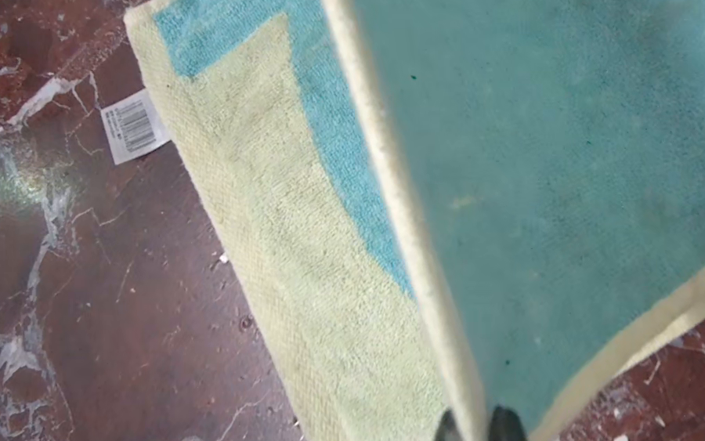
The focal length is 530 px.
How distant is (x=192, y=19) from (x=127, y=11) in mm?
44

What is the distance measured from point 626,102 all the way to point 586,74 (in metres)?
0.02

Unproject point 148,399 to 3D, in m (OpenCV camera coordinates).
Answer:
(-0.081, 0.068, 0.266)

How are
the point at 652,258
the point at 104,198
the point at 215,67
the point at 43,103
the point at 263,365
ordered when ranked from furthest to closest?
the point at 43,103 → the point at 104,198 → the point at 215,67 → the point at 263,365 → the point at 652,258

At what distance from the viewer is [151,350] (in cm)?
26.8

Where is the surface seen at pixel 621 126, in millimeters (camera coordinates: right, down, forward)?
(98, -31, 177)

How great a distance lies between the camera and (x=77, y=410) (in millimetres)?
280

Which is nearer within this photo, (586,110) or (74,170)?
(586,110)

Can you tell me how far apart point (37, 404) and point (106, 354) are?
0.127 ft

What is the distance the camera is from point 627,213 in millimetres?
170

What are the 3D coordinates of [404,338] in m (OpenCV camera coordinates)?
(0.023, 0.042, 0.218)

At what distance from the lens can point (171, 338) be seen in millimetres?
265

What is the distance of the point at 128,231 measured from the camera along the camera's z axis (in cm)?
28.2

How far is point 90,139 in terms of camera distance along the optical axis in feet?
0.98

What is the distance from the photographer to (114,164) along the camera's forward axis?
28.8 cm

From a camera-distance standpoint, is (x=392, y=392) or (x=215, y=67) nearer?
(x=392, y=392)

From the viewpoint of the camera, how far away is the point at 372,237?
0.748ft

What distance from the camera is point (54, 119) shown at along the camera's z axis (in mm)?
309

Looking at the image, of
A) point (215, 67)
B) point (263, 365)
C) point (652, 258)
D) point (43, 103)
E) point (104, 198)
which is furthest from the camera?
point (43, 103)

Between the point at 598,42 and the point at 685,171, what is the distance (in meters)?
0.06

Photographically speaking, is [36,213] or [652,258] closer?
[652,258]

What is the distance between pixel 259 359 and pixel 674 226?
0.17 m

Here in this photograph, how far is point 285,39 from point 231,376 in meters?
0.14
